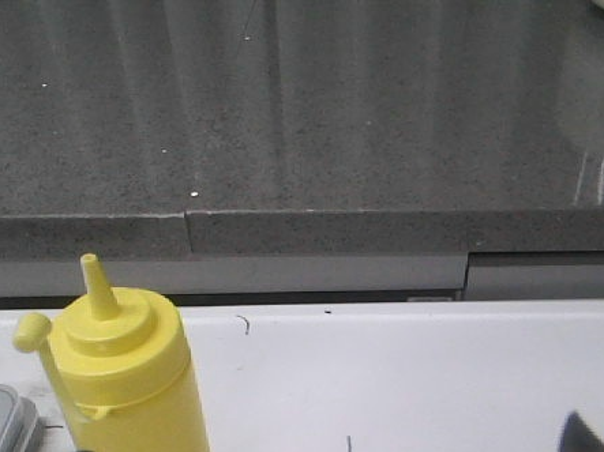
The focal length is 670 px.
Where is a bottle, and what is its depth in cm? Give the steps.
Location: (113, 353)
Edge pixels: (77, 445), (195, 384)
Size in pixels = sqrt((195 - 77)^2 + (445 - 384)^2) = 133 px
Physical size: about 5.8 cm
Depth = focal length * physical size / size in pixels = 670 * 5.8 / 133 = 29.2 cm
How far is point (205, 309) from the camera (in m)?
0.57
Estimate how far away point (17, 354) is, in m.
0.53
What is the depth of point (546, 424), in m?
0.46
